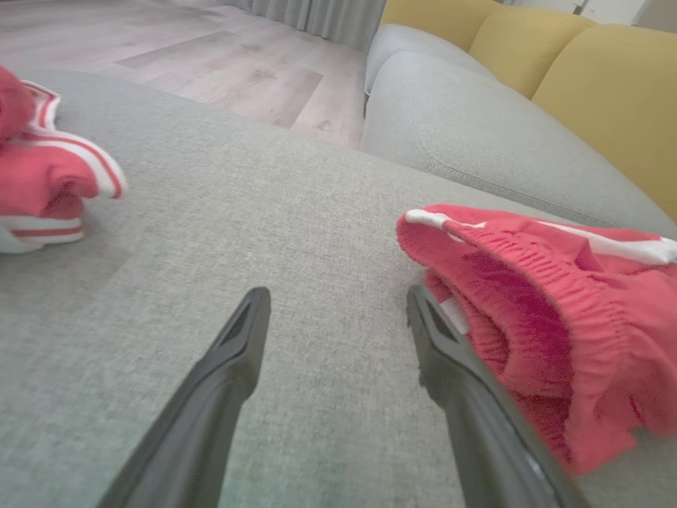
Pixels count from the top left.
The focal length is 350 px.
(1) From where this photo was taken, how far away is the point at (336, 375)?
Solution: roughly 13.0 centimeters
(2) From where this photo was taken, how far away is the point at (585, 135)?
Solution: roughly 101.0 centimeters
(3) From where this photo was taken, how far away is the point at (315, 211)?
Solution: roughly 21.1 centimeters
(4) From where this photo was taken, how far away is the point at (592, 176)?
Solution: roughly 59.1 centimeters
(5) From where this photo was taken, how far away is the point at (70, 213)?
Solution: roughly 12.9 centimeters
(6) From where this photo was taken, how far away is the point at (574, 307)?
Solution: roughly 10.5 centimeters
